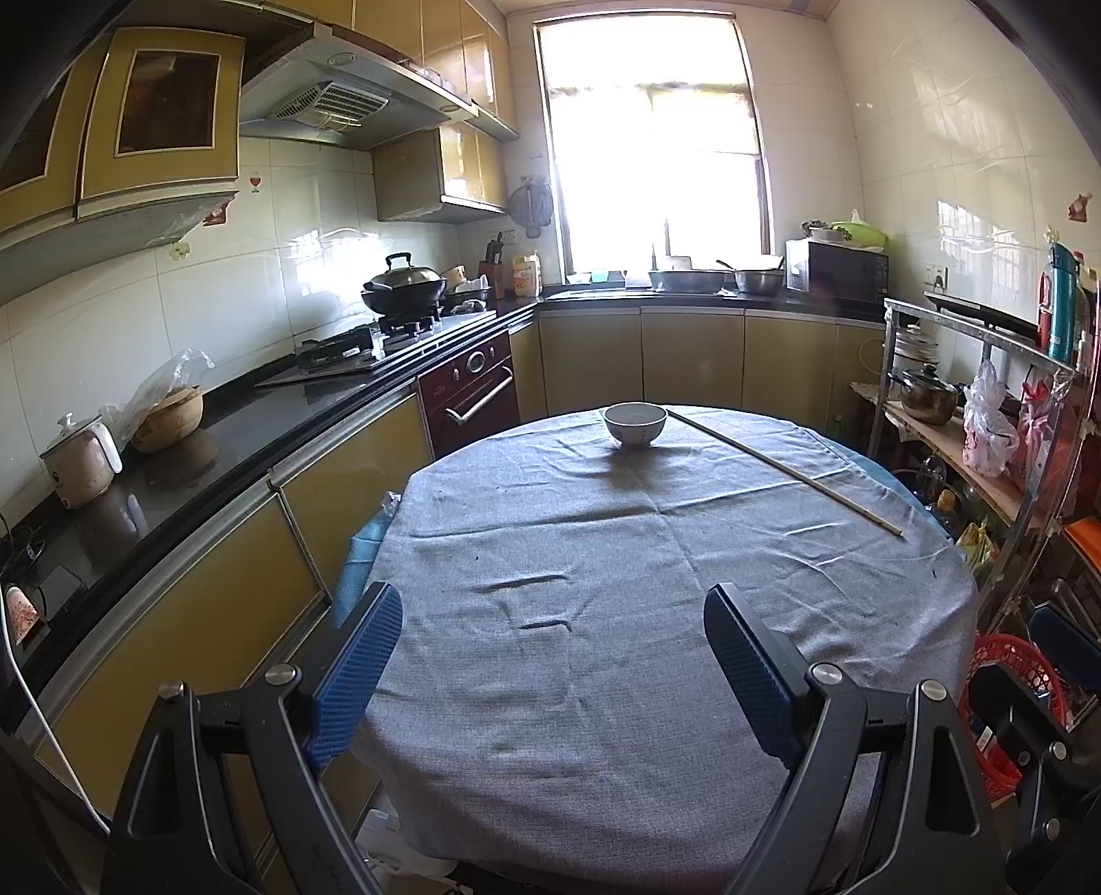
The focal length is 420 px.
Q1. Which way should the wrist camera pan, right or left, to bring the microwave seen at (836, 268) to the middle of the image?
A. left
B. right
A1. B

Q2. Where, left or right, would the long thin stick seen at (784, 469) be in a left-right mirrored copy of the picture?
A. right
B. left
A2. B

